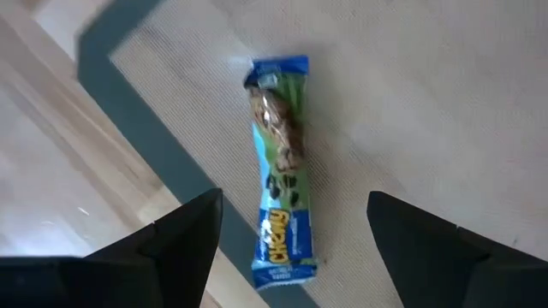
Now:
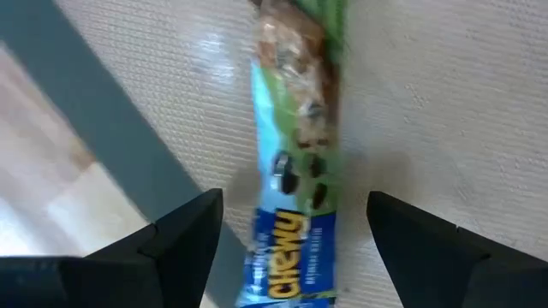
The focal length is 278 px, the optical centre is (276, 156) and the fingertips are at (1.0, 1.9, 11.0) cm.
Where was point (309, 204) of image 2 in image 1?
[288, 204]
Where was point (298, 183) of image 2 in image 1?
[280, 192]
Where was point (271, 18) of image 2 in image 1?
[258, 98]
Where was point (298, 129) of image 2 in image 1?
[278, 161]
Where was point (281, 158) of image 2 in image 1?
[270, 178]
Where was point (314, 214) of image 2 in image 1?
[292, 210]
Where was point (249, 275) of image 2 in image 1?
[258, 249]
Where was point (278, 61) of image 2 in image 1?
[265, 121]
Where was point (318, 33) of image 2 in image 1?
[284, 106]
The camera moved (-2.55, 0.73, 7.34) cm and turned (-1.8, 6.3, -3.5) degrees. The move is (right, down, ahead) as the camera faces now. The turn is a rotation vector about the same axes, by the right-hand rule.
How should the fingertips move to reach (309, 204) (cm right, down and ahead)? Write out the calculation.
Match in image 1: (288, 204)
Lens distortion: small
Corrected for the turn = (288, 204) rotated by (1.8, -6.3, 3.5) degrees = (255, 195)
Parallax in x = 255 - 309 = -54 px
Pixels from centre = 255 - 276 = -21 px
Depth = (focal length × move right - pixels from centre × move ahead) / parallax = (278 × (-2.55) - (-21) × 7.34) / (-54) = (-708.9 - (-154.14)) / (-54) = -554.76 / (-54) = 10.3 cm
Right of the camera = (x - centre x) × depth / focal length = (309 - 276) × 10.3 / 278 = 1.2 cm
Down from the camera = (y - centre y) × depth / focal length = (204 - 156) × 10.3 / 278 = 1.8 cm
Offset = (right, down, depth) - fingertips = (1.2, 1.8, 10.3) - (1.0, 1.9, 11.0) = (0.2, -0.1, -0.7) cm
Between the fingers? yes
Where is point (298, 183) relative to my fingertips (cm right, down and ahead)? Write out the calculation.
Match in image 1: (280, 192)
Lens distortion: small
Corrected for the turn = (280, 192) rotated by (1.8, -6.3, 3.5) degrees = (247, 183)
Parallax in x = 247 - 298 = -51 px
Pixels from centre = 247 - 276 = -29 px
Depth = (focal length × move right - pixels from centre × move ahead) / parallax = (278 × (-2.55) - (-29) × 7.34) / (-51) = (-708.9 - (-212.86)) / (-51) = -496.04 / (-51) = 9.7 cm
Right of the camera = (x - centre x) × depth / focal length = (298 - 276) × 9.7 / 278 = 0.8 cm
Down from the camera = (y - centre y) × depth / focal length = (183 - 156) × 9.7 / 278 = 0.9 cm
Offset = (right, down, depth) - fingertips = (0.8, 0.9, 9.7) - (1.0, 1.9, 11.0) = (-0.2, -1.0, -1.3) cm
Between the fingers? maybe
